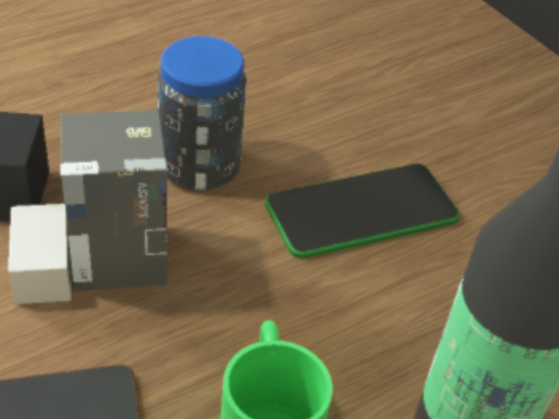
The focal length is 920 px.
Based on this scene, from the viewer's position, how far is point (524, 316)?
1.647 ft

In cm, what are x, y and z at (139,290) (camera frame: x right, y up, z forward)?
(-11.1, -6.4, 71.7)

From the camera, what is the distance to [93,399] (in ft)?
2.073

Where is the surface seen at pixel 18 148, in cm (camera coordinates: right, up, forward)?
(-20.9, 4.9, 72.5)

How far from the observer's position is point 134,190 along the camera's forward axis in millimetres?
645

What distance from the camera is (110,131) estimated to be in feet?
2.163

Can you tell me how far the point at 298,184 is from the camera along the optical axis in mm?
821

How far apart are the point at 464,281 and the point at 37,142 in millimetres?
382

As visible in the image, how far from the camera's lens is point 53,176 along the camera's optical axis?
0.801m

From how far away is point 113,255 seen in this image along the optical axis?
2.259 ft

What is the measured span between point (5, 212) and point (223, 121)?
19.6 centimetres

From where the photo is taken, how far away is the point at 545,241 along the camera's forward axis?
0.483m

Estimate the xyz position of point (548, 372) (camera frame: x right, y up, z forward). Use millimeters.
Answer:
(154, -94, 535)

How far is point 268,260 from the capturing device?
75.2 centimetres
